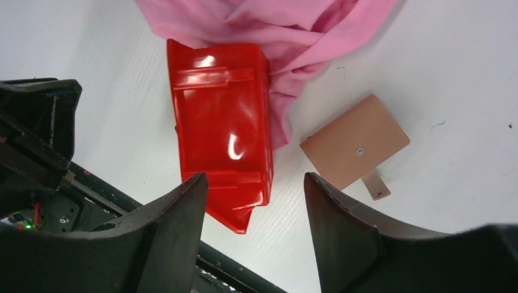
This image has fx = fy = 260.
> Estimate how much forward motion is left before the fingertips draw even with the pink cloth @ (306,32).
7.0 in
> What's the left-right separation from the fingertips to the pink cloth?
right 2.0 in
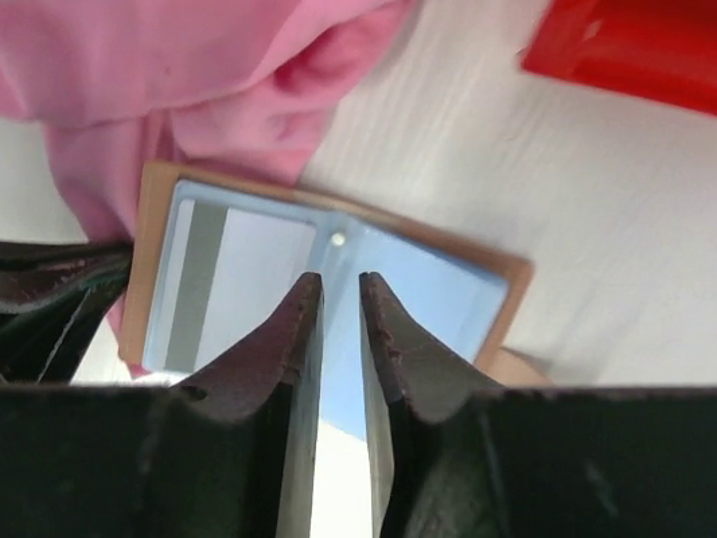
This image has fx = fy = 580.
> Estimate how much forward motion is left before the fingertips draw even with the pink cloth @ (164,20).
3.8 in
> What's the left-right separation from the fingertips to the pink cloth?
left 2.4 in
